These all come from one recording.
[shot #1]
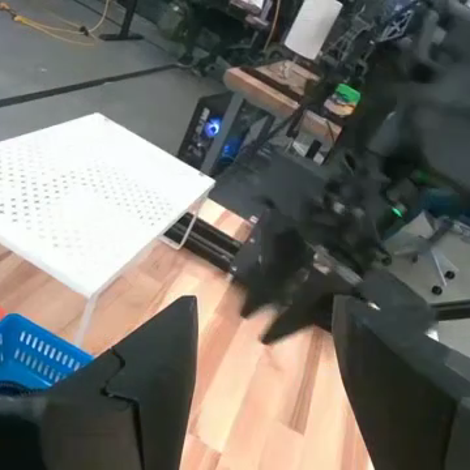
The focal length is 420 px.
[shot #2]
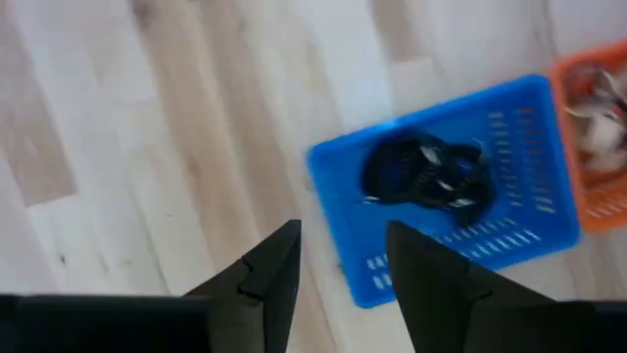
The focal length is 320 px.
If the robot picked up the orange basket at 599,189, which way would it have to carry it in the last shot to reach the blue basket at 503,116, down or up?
Up
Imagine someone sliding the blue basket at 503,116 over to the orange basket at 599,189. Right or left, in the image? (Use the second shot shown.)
Right
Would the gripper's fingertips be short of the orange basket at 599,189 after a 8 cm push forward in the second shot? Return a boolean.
True
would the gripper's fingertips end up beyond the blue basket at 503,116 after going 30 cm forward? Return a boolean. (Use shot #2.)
True
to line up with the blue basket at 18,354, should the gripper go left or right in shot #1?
Left
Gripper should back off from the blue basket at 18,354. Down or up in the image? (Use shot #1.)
Up
